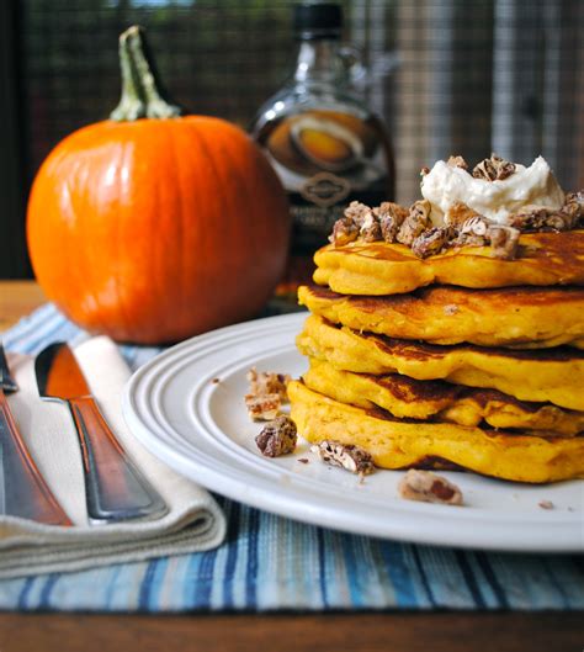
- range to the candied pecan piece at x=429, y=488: 50.1cm
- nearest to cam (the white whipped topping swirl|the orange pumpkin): the white whipped topping swirl
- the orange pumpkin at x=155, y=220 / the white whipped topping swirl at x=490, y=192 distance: 25.3cm
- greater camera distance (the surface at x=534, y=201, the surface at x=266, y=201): the surface at x=266, y=201
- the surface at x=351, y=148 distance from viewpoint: 85.4cm
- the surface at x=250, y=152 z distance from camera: 80.2cm
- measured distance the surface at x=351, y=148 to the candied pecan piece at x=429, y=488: 39.5cm
